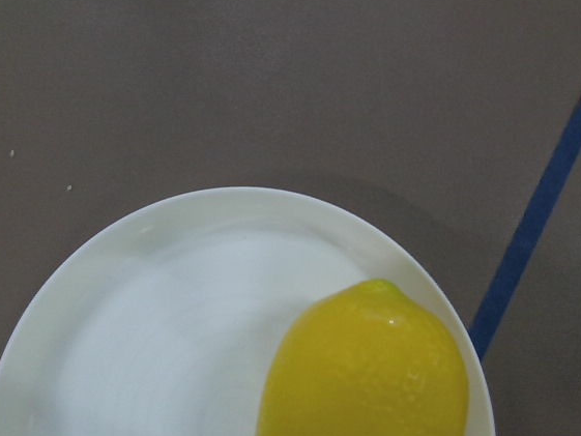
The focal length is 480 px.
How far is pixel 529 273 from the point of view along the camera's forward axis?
0.659ft

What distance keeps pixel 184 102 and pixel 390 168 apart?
9.9cm

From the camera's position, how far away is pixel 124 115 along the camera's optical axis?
222 mm

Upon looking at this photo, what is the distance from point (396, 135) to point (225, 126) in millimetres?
77

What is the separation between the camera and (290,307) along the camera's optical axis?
0.643 feet

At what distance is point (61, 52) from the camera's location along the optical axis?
0.755ft

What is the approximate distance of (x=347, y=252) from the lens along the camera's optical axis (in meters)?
0.197

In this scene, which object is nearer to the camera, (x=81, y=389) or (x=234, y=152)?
(x=81, y=389)

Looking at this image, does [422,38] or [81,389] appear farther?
[422,38]

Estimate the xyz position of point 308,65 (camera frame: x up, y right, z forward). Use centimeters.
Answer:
(7.1, 0.8, 22.4)

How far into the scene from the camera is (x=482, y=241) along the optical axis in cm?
20.5

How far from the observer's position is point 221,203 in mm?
195

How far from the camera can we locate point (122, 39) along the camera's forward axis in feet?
0.756

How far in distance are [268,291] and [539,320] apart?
11.2 centimetres

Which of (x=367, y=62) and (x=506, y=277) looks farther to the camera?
(x=367, y=62)

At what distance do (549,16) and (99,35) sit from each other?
0.212 meters

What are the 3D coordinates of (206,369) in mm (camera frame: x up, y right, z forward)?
(-61, -34, 192)

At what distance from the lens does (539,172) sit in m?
0.210

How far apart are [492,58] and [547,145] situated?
0.047 metres

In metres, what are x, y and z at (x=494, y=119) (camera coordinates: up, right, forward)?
(0.044, 0.091, 0.216)

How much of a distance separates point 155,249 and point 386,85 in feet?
0.413
